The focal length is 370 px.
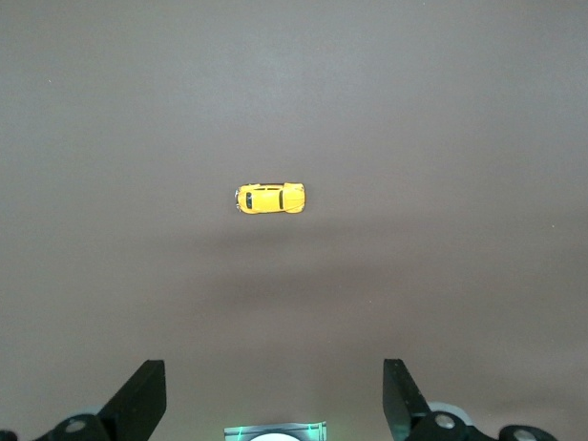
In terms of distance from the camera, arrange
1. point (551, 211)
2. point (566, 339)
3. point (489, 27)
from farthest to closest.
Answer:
point (566, 339)
point (551, 211)
point (489, 27)

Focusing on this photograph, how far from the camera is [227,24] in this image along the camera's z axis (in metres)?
0.542

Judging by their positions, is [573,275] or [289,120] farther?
[573,275]

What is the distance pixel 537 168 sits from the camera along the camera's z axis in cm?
60.0

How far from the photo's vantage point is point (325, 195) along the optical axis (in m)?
0.603

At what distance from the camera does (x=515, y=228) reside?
0.622 m

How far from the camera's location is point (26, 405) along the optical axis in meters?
0.679

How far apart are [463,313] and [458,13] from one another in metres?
0.490

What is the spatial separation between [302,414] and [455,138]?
0.568 metres

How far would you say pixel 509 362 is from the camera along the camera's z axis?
68.1 cm

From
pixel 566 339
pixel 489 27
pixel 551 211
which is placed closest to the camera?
pixel 489 27

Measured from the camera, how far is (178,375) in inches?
26.47

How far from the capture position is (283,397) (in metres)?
0.688

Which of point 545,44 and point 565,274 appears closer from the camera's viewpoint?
point 545,44

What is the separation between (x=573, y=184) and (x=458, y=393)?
16.87 inches

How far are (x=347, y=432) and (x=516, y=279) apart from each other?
42.9 centimetres

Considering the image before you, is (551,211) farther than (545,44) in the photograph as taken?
Yes

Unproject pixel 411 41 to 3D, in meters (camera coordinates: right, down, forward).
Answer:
(0.176, -0.268, 0.552)

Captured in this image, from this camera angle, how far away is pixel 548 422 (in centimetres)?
71.3

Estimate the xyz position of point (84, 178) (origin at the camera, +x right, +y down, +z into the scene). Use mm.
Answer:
(-333, -66, 588)

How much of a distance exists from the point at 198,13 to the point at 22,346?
633 mm

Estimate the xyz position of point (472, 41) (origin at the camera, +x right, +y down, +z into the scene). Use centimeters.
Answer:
(27.0, -27.0, 55.4)

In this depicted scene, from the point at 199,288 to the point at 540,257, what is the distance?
595 millimetres
